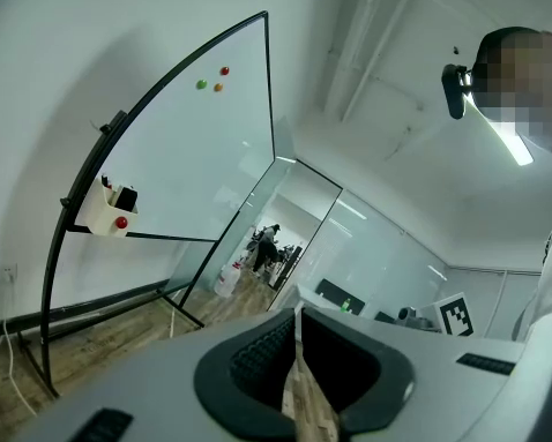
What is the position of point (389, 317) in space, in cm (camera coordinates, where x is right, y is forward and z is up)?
(165.8, 205.7, -145.0)

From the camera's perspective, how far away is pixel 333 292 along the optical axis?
7.239 feet

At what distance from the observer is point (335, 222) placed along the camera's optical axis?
234.0cm

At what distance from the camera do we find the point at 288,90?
63.50 inches

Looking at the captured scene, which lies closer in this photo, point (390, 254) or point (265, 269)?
point (390, 254)

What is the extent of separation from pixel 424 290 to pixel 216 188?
315.5cm

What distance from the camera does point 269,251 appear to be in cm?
333.9

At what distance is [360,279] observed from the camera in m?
2.202

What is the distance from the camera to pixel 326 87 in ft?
6.955

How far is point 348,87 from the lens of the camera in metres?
1.925

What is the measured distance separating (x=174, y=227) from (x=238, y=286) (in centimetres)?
236.1

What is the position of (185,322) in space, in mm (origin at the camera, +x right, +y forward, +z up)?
(-832, 1366, -901)

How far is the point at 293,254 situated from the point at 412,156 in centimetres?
270.8

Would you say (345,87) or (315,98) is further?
(315,98)

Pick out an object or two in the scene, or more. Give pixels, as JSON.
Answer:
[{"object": "eraser", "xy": [127, 199]}]

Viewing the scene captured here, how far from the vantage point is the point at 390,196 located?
7.592 ft

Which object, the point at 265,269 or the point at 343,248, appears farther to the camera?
the point at 265,269

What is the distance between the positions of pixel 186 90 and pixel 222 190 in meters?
0.635
